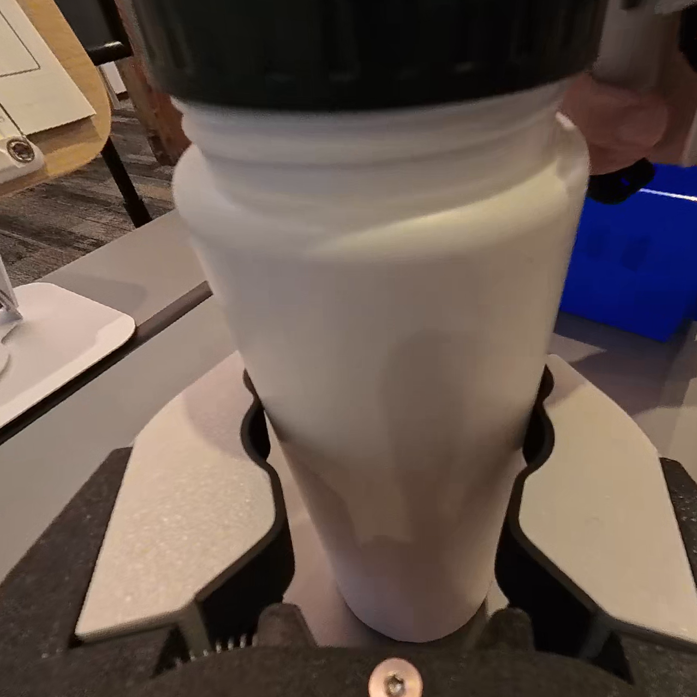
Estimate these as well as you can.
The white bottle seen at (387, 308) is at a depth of 6.3 cm.
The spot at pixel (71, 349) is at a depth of 36.1 cm.
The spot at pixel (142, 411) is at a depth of 30.4 cm.
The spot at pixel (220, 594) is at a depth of 6.4 cm.
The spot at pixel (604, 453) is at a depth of 8.2 cm.
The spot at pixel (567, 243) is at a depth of 6.9 cm.
